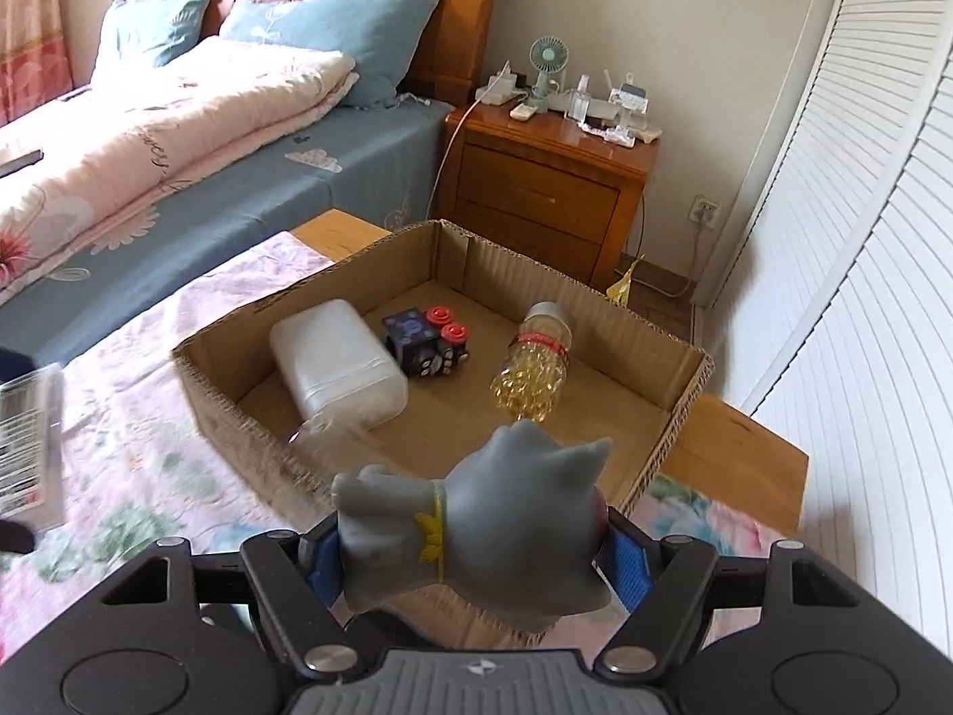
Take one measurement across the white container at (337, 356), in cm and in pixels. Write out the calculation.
Physical span: about 6.3 cm
Edge pixels: (290, 392), (383, 347)
Span in the image = sqrt((383 - 290)^2 + (392 - 347)^2) = 103 px
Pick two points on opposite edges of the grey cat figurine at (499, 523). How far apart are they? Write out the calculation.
Physical span: about 6.2 cm
Edge pixels: (337, 523), (603, 524)
Span in the image = sqrt((603 - 337)^2 + (524 - 523)^2) = 266 px
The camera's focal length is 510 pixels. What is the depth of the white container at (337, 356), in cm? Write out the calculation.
Depth = focal length * physical span / span in the image = 510 * 6.3 / 103 = 31.2 cm
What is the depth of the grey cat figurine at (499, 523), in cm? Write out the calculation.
Depth = focal length * physical span / span in the image = 510 * 6.2 / 266 = 11.9 cm
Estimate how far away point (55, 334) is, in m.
0.449
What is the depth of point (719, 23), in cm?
93.7
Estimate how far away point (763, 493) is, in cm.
34.4
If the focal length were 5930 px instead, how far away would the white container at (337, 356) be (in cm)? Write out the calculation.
Depth = focal length * physical span / span in the image = 5930 * 6.3 / 103 = 362.7 cm
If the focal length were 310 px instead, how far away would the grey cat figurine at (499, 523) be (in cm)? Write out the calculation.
Depth = focal length * physical span / span in the image = 310 * 6.2 / 266 = 7.2 cm
